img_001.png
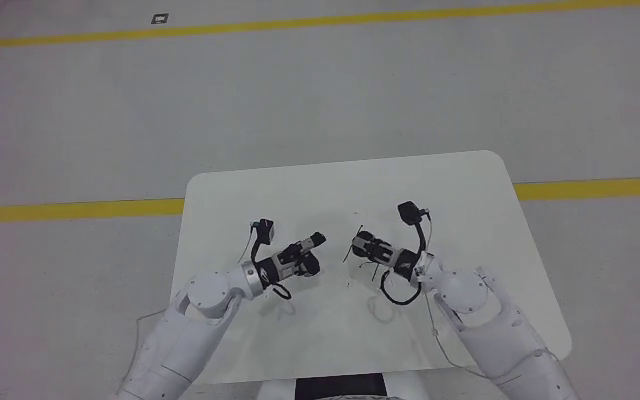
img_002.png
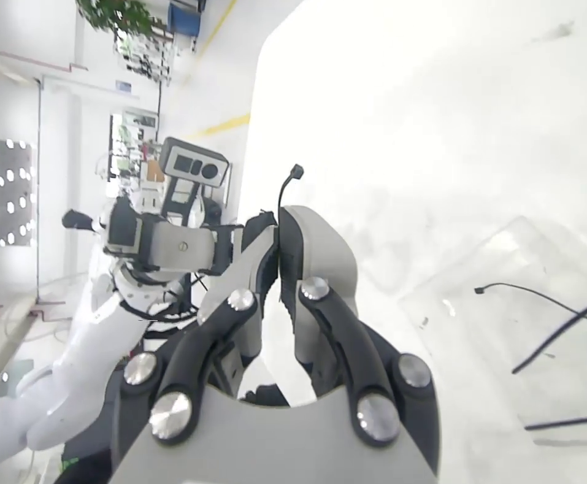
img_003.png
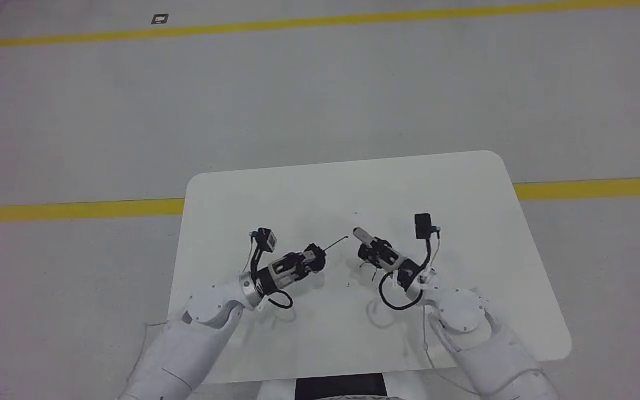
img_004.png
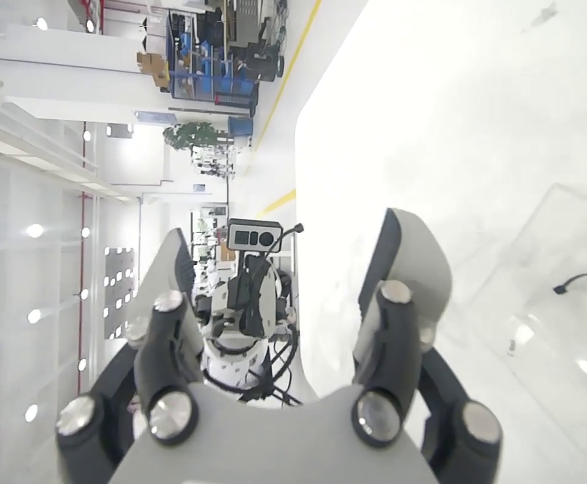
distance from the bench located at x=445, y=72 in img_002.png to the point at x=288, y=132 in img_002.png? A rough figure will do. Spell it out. twenty-six centimetres
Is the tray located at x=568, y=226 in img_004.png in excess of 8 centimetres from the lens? yep
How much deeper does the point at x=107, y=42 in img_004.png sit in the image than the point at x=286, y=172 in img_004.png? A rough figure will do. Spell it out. sixty-three centimetres
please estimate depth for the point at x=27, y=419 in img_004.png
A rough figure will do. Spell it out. four hundred sixty-seven centimetres
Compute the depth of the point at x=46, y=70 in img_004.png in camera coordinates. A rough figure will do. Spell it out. three hundred eighty-three centimetres
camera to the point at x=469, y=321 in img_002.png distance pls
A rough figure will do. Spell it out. twenty centimetres
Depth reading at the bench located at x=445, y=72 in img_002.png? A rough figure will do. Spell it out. twenty-two centimetres
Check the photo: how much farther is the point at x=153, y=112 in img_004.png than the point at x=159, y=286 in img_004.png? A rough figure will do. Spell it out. four hundred sixty-one centimetres
